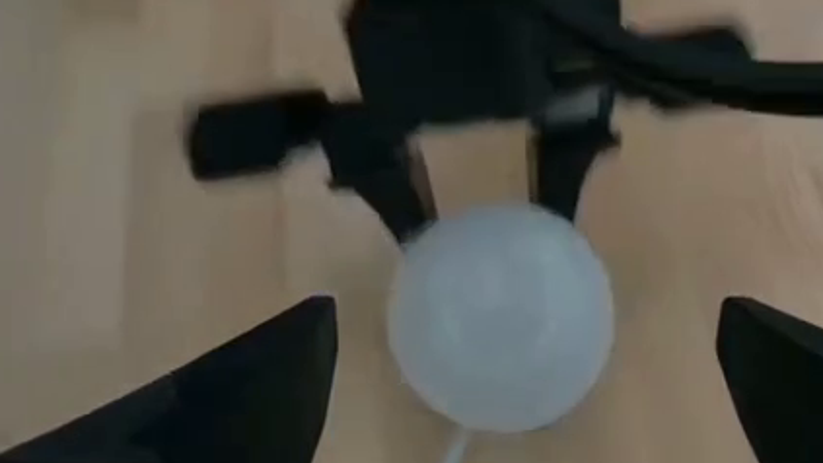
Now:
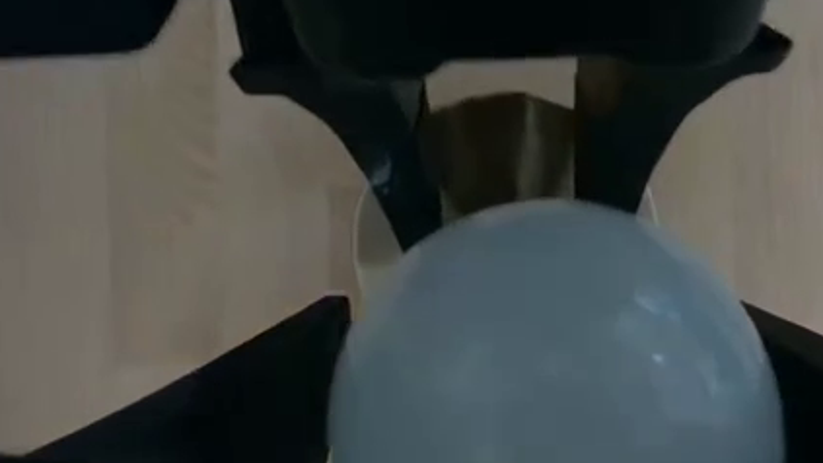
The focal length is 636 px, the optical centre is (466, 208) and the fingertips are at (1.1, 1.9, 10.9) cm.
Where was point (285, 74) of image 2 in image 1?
[354, 174]
